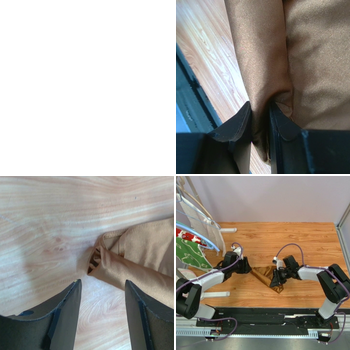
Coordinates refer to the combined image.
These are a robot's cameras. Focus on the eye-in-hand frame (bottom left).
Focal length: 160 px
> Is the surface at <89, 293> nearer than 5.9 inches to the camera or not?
no
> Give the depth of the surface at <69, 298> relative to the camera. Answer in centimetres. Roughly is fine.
It's about 10 centimetres away.
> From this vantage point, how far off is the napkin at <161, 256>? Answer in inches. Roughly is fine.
9 inches, roughly.
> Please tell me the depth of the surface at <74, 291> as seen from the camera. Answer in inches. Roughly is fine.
Looks like 4 inches.
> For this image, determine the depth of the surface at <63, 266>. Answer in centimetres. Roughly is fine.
19 centimetres or so.
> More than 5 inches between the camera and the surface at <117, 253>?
yes
